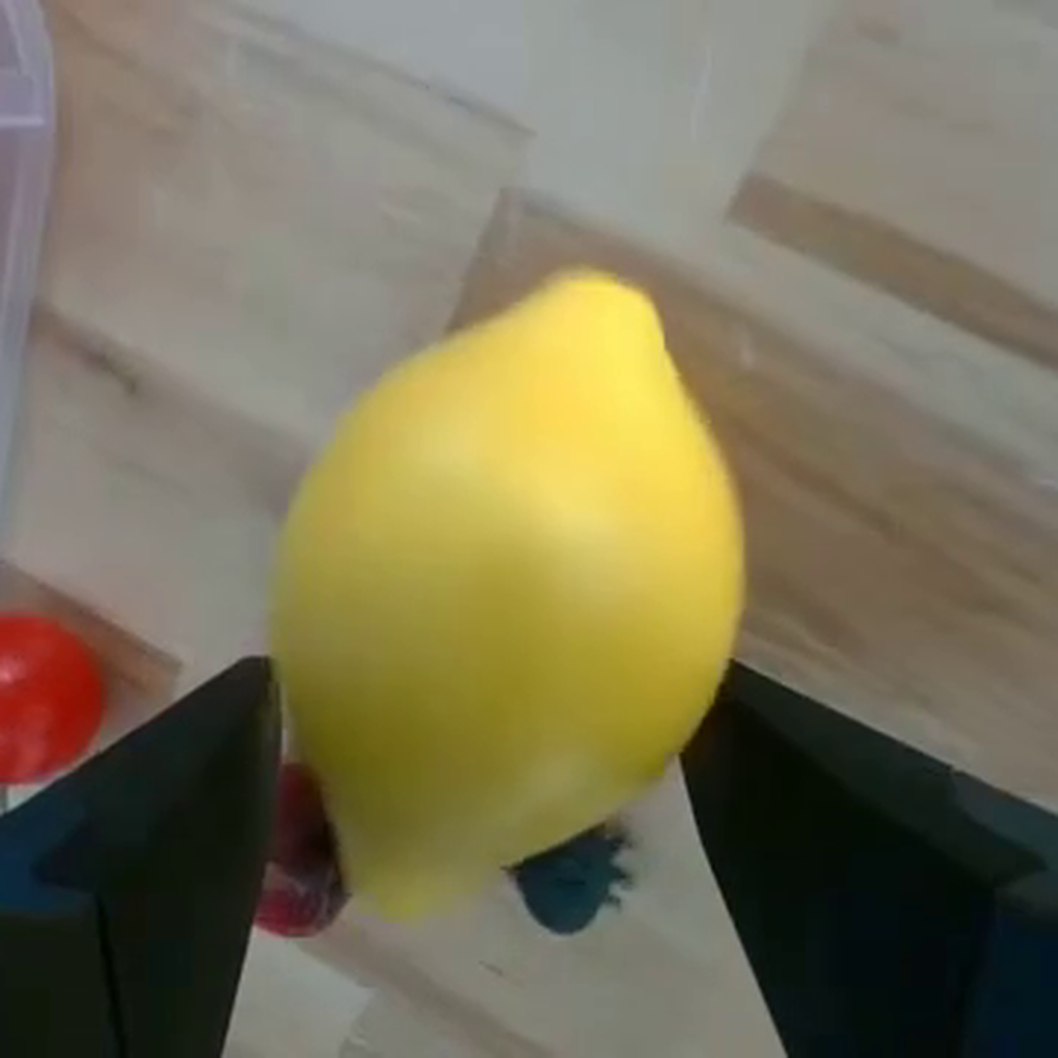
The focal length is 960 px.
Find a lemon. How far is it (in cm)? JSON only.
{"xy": [506, 583], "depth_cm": 8.5}
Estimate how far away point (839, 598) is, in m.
0.10
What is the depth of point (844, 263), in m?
0.09
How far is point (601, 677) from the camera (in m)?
0.09
